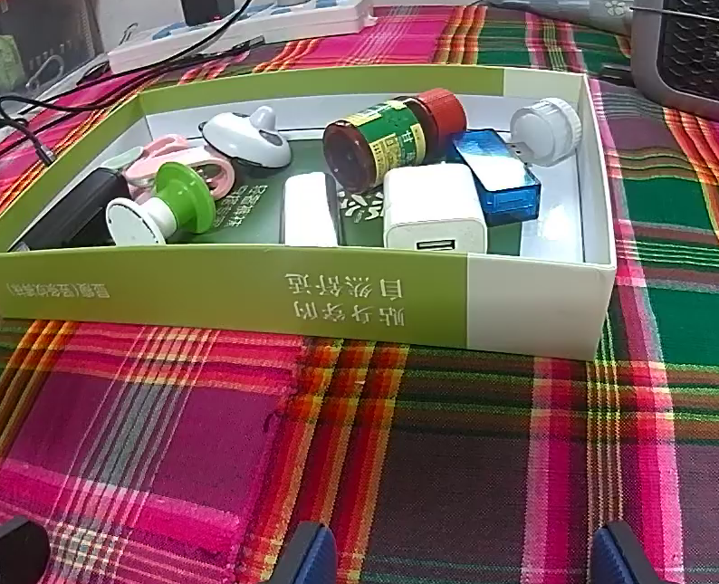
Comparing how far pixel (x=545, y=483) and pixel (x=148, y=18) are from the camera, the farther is pixel (x=148, y=18).
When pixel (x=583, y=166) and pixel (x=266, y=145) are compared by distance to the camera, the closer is pixel (x=583, y=166).
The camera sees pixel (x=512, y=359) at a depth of fifteen centimetres.
